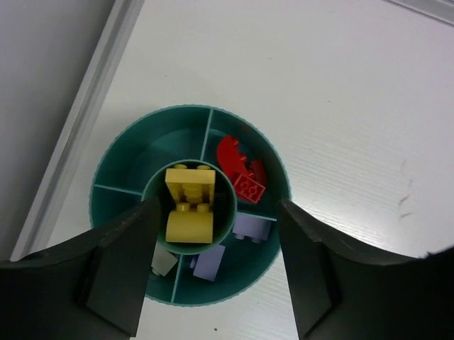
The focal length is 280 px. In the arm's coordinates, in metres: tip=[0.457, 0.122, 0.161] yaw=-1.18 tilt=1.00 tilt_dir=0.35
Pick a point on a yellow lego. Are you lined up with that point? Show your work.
Yellow lego: pixel (189, 226)
Where the gripper would land if it went straight down: (216, 205)
Offset right in the image ≈ -0.018 m
Offset up in the image ≈ -0.014 m
Image right, in the arm's axes = (cos(yaw), sin(yaw)) = (cos(-1.18), sin(-1.18)) = (0.381, -0.925)
Image up, in the arm's axes = (-sin(yaw), cos(yaw)) = (0.925, 0.381)
Move = offset right × image right + offset up × image up = -0.018 × (0.381, -0.925) + (-0.014) × (0.925, 0.381) = (-0.020, 0.011) m
Target = tip + move = (0.457, 0.122) + (-0.020, 0.011) = (0.437, 0.133) m
Length of the move = √((-0.020)² + 0.011²) = 0.023 m
Lined up (within 0.02 m)? 0.023 ≥ 0.02, so no
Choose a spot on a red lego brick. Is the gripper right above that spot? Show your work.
Red lego brick: pixel (250, 190)
Where the gripper would land if it went straight down: (216, 205)
Offset right in the image ≈ 0.028 m
Offset up in the image ≈ 0.011 m
Image right, in the arm's axes = (cos(yaw), sin(yaw)) = (cos(-1.18), sin(-1.18)) = (0.381, -0.925)
Image up, in the arm's axes = (-sin(yaw), cos(yaw)) = (0.925, 0.381)
Move = offset right × image right + offset up × image up = 0.028 × (0.381, -0.925) + 0.011 × (0.925, 0.381) = (0.021, -0.022) m
Target = tip + move = (0.457, 0.122) + (0.021, -0.022) = (0.478, 0.100) m
Length of the move = √(0.021² + (-0.022)²) = 0.030 m
Lined up (within 0.02 m)? 0.030 ≥ 0.02, so no
